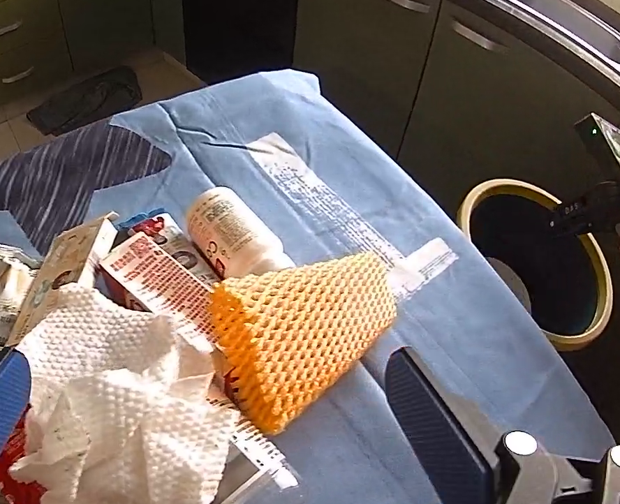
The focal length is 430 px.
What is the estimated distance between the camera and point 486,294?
1.135ft

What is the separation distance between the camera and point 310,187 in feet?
1.267

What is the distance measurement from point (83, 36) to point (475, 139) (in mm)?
1530

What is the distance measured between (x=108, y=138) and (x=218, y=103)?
0.385 feet

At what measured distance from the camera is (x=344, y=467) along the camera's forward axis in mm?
248

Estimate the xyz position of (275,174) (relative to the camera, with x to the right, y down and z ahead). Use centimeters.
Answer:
(-3.1, -7.0, 38.7)

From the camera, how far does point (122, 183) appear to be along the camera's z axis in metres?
0.349

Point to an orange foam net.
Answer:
[302,328]

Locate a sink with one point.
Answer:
(561, 7)

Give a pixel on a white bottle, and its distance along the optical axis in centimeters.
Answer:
(232, 223), 28.9 centimeters

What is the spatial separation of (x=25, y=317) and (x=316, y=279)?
7.24 inches

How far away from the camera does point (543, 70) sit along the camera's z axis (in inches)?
24.96

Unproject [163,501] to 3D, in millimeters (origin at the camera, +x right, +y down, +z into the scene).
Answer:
(-55, 106, 151)

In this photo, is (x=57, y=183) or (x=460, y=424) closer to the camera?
(x=460, y=424)

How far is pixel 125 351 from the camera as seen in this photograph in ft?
0.671

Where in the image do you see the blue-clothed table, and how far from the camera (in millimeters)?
(386, 447), 259 millimeters

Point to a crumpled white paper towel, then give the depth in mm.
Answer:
[128, 405], 153 mm

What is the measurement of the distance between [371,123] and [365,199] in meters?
0.721

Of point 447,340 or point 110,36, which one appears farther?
point 110,36

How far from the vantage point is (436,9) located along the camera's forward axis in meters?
0.729

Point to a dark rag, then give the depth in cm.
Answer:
(86,98), 154.0 cm

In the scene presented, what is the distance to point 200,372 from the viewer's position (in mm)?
192

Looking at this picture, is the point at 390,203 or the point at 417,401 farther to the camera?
the point at 390,203
